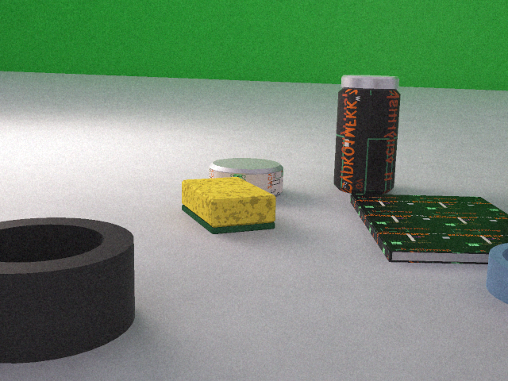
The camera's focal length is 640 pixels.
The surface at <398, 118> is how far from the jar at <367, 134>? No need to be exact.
Roughly 2 inches.
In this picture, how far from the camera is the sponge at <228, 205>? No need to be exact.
Roughly 22 inches.
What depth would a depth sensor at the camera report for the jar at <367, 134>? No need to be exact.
Roughly 29 inches.
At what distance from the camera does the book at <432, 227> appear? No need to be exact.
Roughly 23 inches.
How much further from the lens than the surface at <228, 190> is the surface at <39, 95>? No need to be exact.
Roughly 63 inches.
